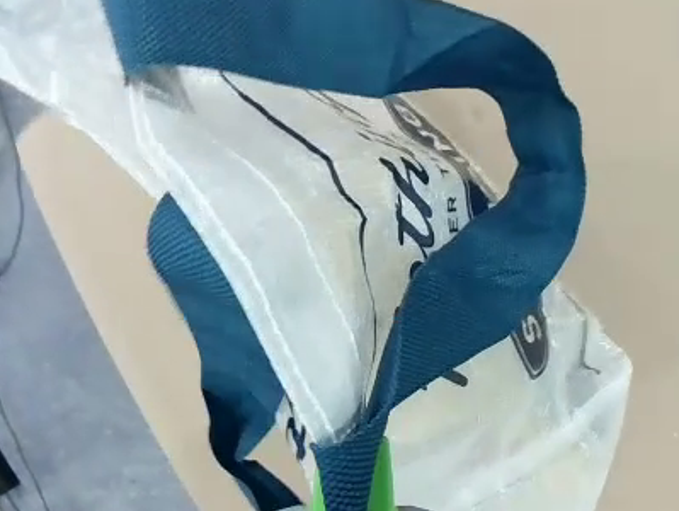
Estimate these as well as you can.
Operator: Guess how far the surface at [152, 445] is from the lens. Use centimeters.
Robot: Close to 151 centimeters.
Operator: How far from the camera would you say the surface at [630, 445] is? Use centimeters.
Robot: Roughly 44 centimeters.
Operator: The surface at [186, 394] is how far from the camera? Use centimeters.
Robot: The camera is 51 centimeters from the surface at [186, 394].
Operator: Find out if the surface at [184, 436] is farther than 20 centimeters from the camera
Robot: Yes
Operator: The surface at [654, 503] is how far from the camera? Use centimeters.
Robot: 44 centimeters.
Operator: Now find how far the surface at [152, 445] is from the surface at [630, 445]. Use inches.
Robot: 53 inches or so.
